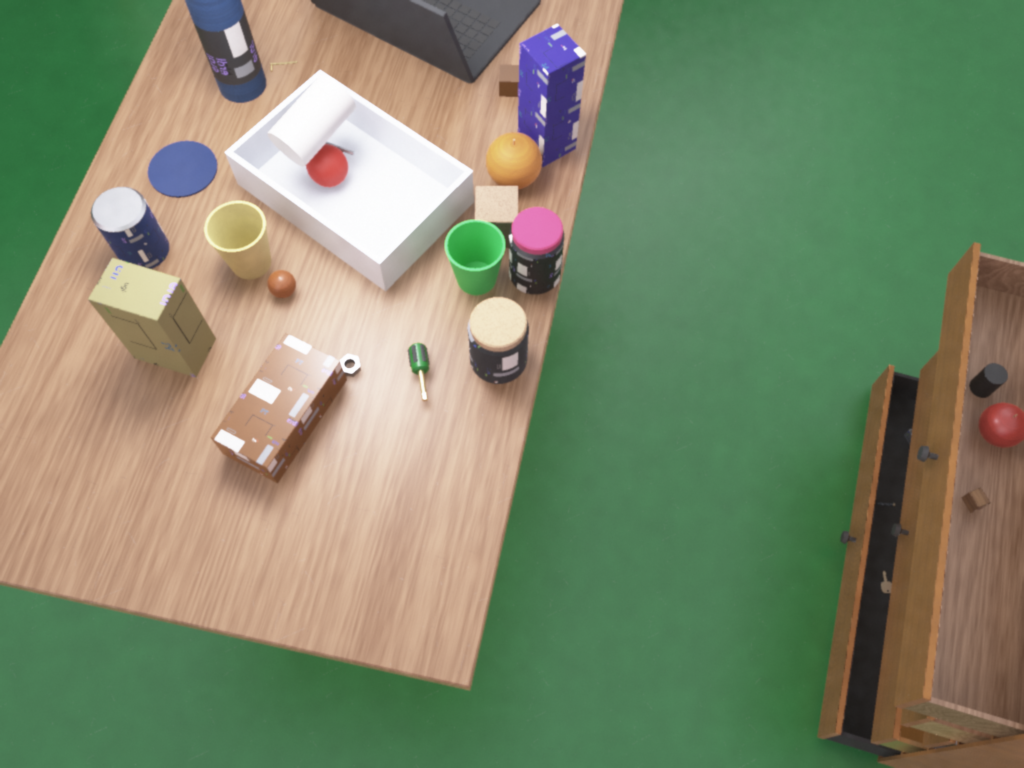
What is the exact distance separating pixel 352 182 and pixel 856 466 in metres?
1.33

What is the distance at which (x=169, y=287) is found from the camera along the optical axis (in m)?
1.17

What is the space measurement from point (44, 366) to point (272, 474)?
14.98 inches

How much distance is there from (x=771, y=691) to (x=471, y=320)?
116.1 cm

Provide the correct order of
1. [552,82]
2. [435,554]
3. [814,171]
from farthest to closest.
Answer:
[814,171]
[552,82]
[435,554]

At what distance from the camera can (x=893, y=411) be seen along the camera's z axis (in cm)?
218.2

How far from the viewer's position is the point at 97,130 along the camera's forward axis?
2.52m

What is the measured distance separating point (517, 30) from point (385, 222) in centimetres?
42.9

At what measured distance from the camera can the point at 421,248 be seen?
1.37 metres

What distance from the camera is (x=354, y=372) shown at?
1.30 metres

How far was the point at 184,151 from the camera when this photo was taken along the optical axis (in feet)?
4.78

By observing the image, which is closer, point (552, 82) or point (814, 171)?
point (552, 82)

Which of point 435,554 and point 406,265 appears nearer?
point 435,554

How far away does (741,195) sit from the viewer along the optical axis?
2445mm

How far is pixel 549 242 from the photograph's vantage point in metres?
1.26

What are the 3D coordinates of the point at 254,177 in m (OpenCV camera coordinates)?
(-0.372, -0.298, 1.366)

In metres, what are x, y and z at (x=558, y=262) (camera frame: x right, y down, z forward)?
(0.064, -0.168, 1.306)
